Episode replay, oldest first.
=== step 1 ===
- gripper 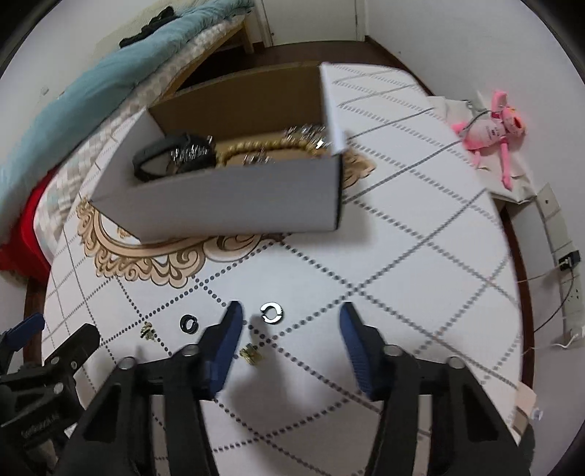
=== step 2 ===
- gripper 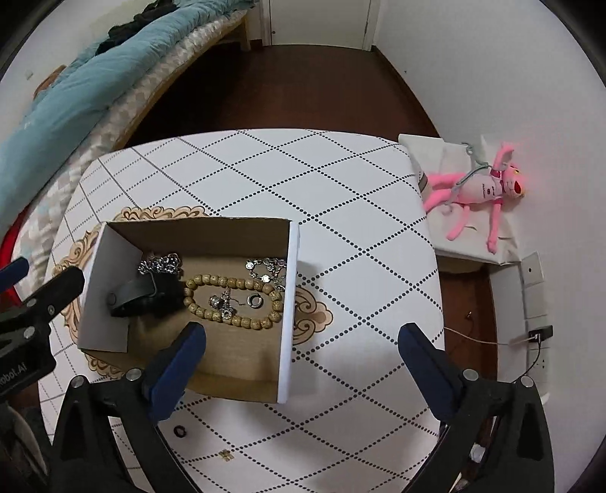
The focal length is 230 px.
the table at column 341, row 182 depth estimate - 26 cm
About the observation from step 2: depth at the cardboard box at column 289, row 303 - 14 cm
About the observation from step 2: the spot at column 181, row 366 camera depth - 8 cm
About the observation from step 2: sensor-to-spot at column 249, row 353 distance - 19 cm
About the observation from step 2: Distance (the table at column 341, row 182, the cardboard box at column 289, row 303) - 17 cm
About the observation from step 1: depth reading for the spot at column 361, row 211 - 16 cm
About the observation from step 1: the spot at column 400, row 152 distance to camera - 17 cm
